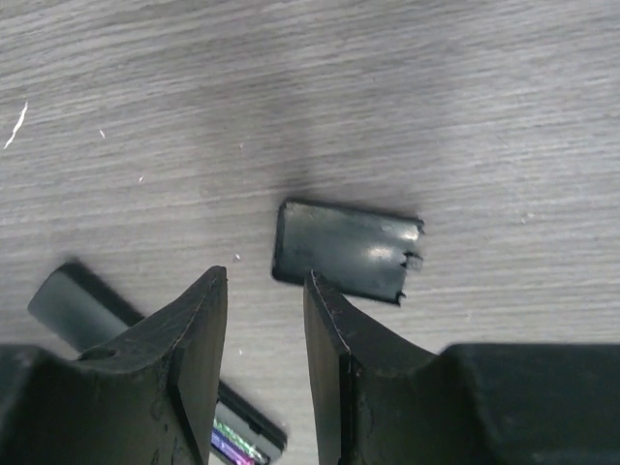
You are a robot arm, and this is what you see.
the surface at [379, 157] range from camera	0.163m
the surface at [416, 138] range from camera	0.159m
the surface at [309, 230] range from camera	0.175m
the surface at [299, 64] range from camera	0.153m
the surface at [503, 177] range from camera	0.161m
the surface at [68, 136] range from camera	0.173m
